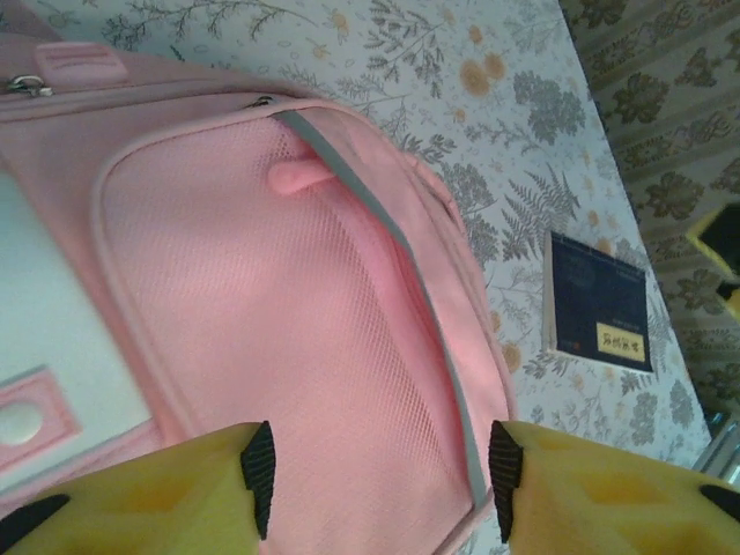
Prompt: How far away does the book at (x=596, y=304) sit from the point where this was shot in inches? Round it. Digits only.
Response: 20

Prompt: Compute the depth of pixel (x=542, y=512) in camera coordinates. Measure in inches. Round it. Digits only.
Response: 3

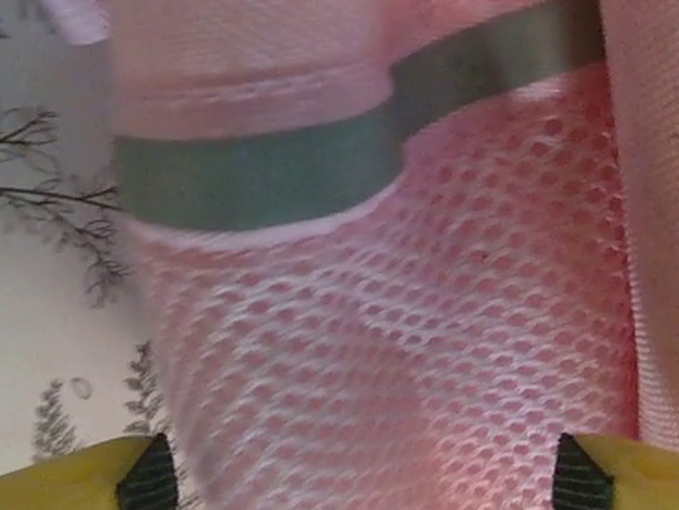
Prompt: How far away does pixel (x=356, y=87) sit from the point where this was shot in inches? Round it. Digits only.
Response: 3

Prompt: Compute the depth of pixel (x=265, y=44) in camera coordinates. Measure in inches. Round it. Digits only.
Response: 3

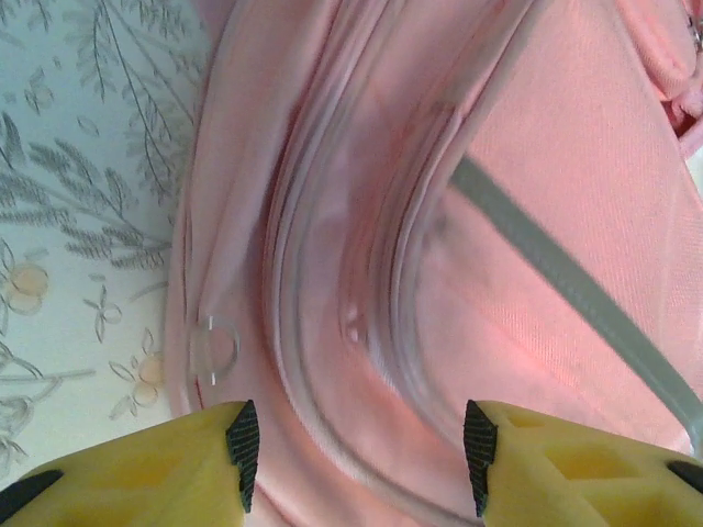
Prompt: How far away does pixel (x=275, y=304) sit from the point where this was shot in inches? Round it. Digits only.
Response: 6

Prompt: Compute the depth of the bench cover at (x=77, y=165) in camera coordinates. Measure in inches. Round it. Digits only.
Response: 6

